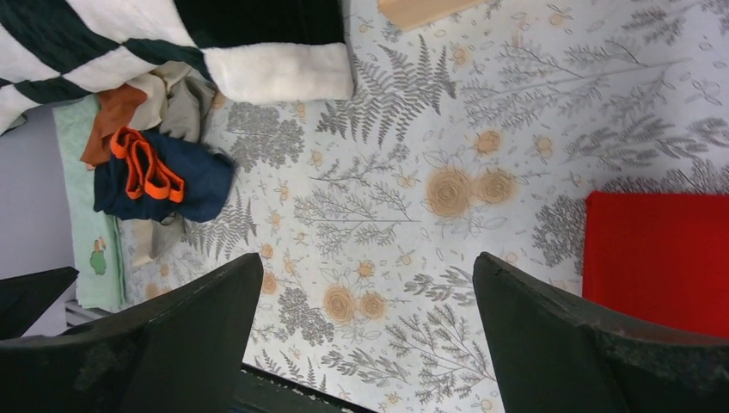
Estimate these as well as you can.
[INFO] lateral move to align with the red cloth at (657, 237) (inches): right by 7.7
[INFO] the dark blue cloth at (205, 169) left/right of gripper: left
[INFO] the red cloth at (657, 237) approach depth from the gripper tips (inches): 2.5
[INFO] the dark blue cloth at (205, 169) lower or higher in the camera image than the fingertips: higher
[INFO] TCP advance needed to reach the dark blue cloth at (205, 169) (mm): 256
